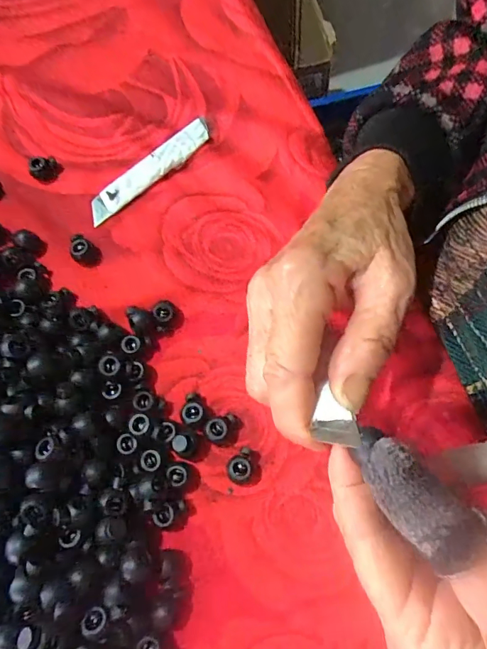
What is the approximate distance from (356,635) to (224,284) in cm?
20.1

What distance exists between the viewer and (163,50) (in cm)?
33.5

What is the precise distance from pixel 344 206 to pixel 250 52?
0.21 metres

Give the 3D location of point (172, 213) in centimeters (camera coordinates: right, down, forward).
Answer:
(-4.7, -7.4, 29.0)

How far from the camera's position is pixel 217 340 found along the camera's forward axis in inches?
10.62

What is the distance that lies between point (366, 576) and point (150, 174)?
0.861ft

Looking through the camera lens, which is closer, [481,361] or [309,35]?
[481,361]

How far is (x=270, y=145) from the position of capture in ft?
0.99

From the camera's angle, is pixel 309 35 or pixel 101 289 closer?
pixel 101 289

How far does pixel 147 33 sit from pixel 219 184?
5.99 inches

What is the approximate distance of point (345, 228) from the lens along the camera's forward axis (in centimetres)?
18.5

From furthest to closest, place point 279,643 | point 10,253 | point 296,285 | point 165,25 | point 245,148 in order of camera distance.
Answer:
point 165,25 > point 245,148 > point 10,253 > point 279,643 > point 296,285

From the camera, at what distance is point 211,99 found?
32.2cm

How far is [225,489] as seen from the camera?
243 millimetres

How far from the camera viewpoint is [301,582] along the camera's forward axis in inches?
8.87

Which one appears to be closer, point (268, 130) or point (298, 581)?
point (298, 581)

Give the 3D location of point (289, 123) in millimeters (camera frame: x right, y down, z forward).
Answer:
(33, -143, 312)

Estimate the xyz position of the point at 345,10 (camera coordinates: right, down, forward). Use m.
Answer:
(0.241, -0.743, 1.031)

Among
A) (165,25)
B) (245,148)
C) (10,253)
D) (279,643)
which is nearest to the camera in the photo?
(279,643)

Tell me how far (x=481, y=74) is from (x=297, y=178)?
0.376ft

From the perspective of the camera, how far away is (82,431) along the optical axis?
0.23 metres

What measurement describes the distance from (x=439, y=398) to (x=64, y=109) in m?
0.32

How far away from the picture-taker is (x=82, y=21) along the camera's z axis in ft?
1.16
